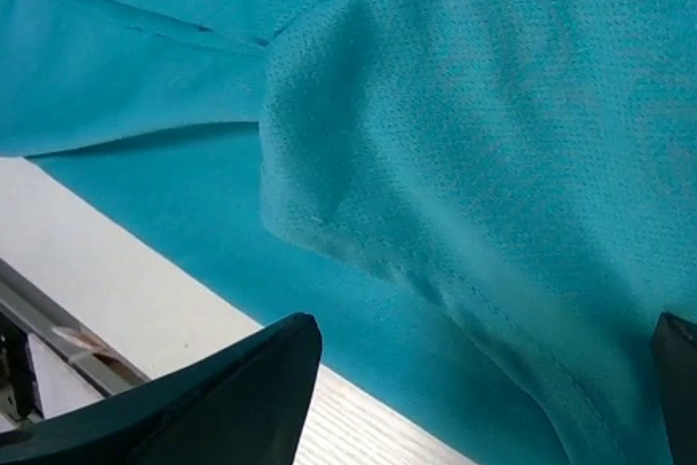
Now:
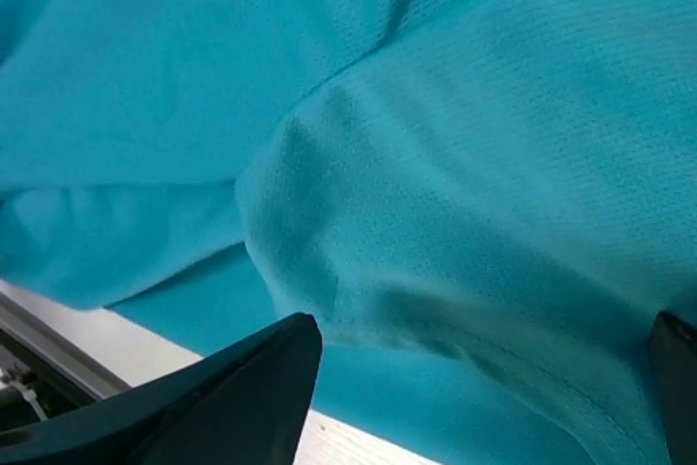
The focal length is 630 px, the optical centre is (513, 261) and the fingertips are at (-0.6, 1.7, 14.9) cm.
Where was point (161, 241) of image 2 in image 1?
[128, 91]
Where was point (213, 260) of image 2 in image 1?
[183, 132]
